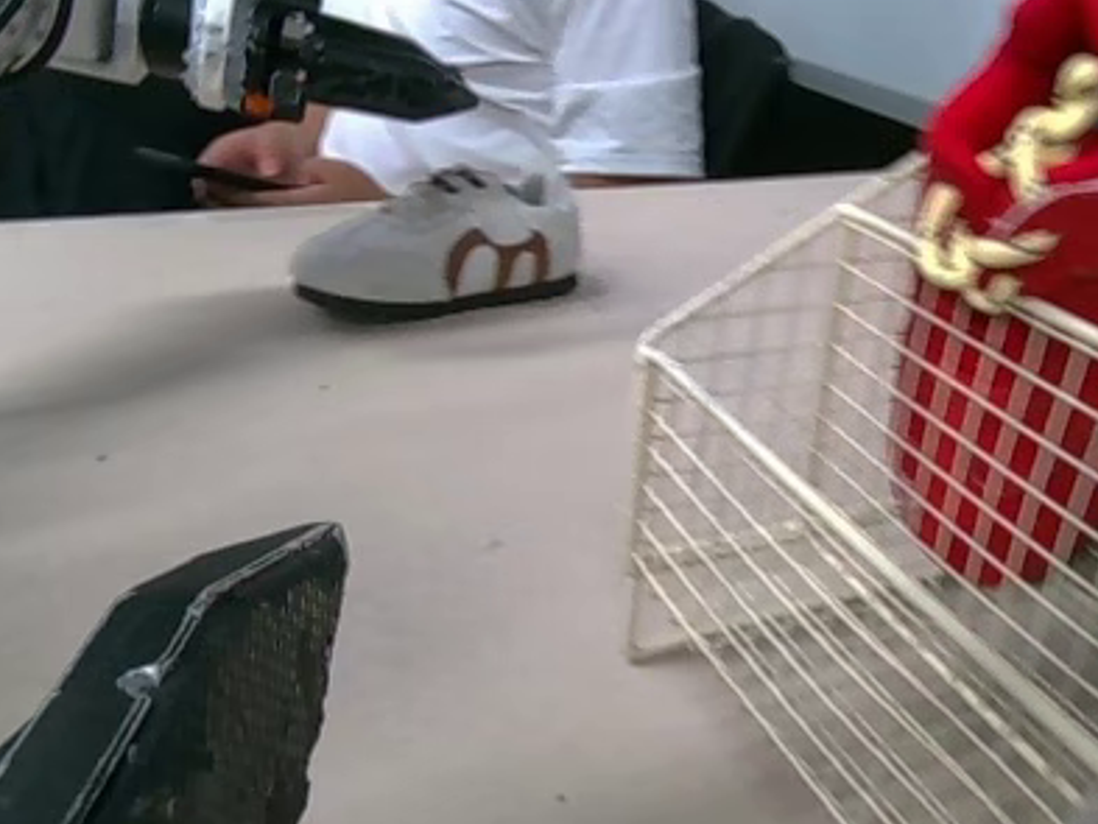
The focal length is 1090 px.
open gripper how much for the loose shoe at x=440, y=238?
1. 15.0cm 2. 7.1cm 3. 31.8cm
2.
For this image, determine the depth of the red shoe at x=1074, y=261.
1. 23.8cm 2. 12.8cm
1.
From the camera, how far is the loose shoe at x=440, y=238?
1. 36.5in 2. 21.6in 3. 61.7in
2.
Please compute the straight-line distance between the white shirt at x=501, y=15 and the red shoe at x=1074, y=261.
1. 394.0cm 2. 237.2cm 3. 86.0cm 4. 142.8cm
3.
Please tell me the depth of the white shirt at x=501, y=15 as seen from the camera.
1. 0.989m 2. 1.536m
1.
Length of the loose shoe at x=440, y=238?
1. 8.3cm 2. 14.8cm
2.
